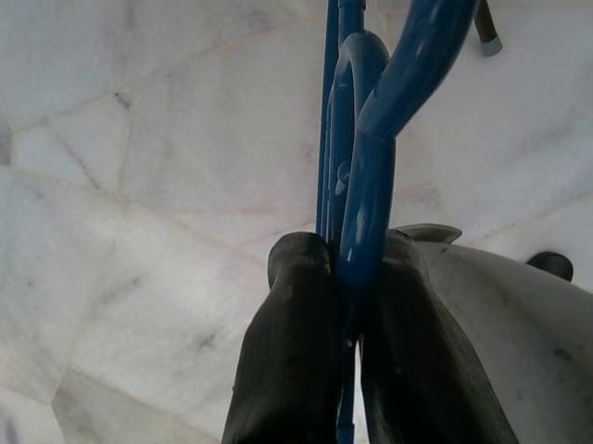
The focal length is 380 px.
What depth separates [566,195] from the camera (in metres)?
0.563

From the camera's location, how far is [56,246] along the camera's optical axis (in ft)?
2.155

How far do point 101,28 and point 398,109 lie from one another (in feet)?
2.318

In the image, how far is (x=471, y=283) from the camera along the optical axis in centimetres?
18.3

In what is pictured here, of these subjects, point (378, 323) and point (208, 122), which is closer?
point (378, 323)

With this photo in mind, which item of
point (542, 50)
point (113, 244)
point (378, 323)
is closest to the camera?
point (378, 323)

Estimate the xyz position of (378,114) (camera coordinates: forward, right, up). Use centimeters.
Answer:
(6.2, 1.2, 1.8)

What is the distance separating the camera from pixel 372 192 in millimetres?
66

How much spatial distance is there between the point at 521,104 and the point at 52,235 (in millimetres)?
795

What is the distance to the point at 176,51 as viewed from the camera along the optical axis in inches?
23.39

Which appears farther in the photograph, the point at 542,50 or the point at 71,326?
the point at 71,326

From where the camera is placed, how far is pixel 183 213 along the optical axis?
0.626 meters

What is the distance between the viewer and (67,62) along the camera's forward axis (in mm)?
613

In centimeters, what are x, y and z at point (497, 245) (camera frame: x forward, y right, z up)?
(58.1, 30.1, -3.3)

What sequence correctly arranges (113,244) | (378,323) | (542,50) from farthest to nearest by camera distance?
(113,244) → (542,50) → (378,323)

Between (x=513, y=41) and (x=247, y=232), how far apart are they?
488 millimetres

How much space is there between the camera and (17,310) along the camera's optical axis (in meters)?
0.676

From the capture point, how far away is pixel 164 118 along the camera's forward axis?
611 mm

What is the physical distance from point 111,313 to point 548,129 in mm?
770

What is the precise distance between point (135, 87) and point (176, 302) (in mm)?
368

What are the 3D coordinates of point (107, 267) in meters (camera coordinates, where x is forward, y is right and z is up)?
(0.652, -0.341, -0.076)

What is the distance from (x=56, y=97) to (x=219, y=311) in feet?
1.490
